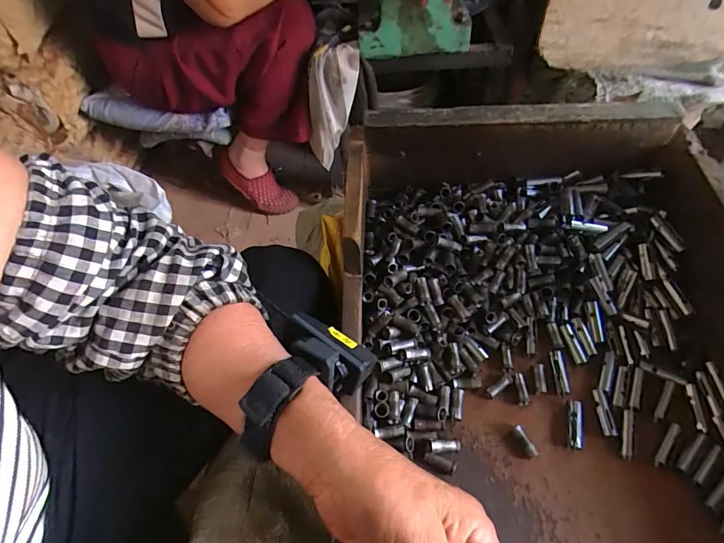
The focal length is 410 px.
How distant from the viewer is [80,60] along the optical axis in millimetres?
934

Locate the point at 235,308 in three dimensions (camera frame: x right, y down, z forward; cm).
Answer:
(-9.2, 2.6, 29.8)

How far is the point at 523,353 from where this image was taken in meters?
0.37

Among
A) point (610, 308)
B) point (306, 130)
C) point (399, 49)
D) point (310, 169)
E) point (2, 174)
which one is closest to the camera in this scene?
point (2, 174)

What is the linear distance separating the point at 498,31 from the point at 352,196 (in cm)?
81.3

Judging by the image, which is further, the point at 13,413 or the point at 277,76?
the point at 277,76

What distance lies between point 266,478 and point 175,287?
0.17 metres

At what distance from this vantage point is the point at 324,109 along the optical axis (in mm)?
835

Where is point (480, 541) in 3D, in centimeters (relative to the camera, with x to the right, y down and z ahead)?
(6.4, 14.5, 22.2)

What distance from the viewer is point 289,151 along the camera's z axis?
4.229 feet

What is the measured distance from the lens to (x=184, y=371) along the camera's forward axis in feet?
0.93

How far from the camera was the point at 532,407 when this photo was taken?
34.5 centimetres

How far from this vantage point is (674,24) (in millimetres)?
712

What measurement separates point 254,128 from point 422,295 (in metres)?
0.74

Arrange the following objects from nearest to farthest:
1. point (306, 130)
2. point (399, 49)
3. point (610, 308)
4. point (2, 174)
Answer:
point (2, 174) < point (610, 308) < point (399, 49) < point (306, 130)

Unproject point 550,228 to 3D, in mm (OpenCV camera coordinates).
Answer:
(185, -42, 404)

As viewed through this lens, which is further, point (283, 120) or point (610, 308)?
point (283, 120)

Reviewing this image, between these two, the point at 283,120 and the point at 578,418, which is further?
the point at 283,120

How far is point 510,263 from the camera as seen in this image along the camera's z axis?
39.2 centimetres

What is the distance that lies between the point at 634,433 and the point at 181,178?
1077 mm

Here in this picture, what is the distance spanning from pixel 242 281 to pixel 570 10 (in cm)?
77.4

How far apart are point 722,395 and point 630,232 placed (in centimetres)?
15.4

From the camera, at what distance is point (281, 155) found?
1.31 m
